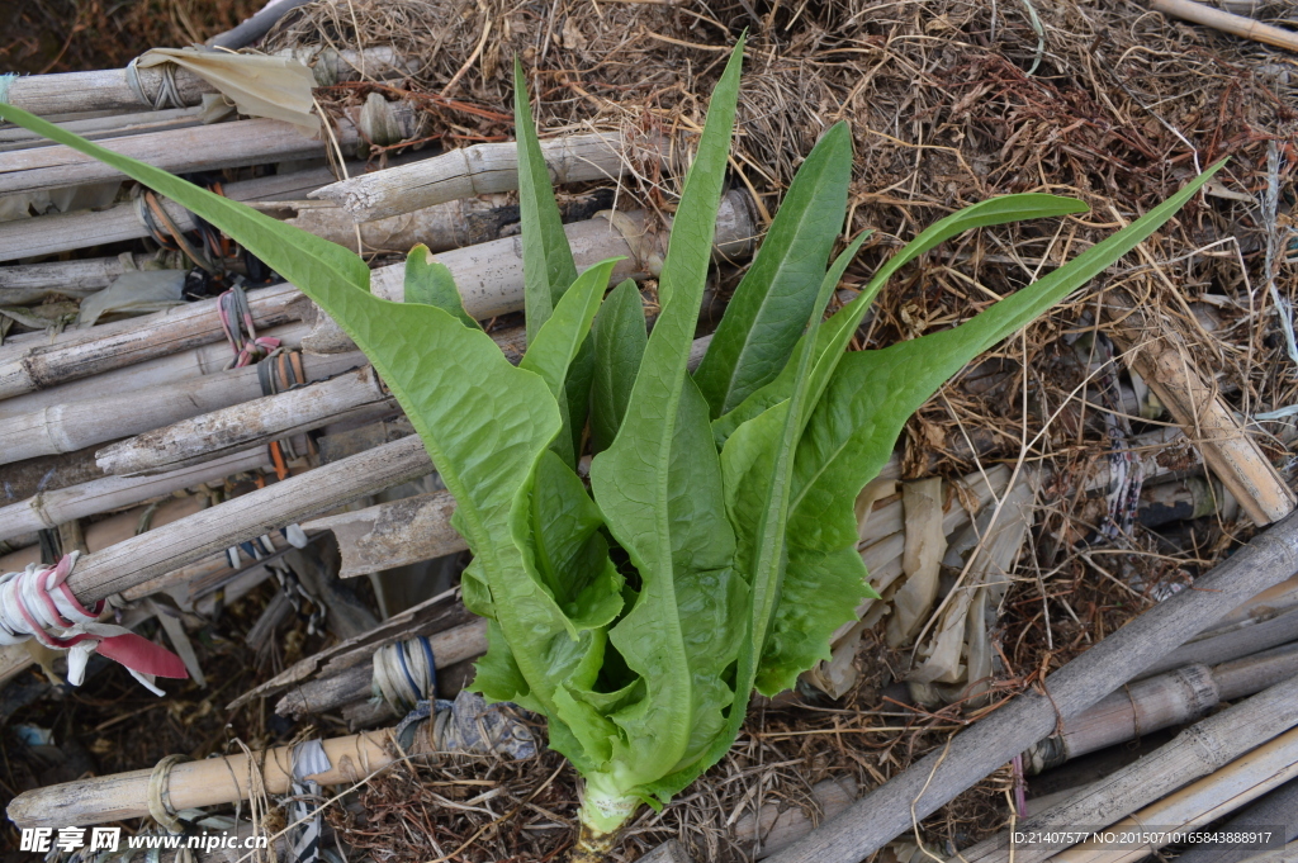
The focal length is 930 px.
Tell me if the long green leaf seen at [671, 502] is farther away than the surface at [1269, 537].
No
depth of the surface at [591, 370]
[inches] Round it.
18
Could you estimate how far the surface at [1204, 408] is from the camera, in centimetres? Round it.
55
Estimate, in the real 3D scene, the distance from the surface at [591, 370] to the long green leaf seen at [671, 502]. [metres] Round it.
0.10
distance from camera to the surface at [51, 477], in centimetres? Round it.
57
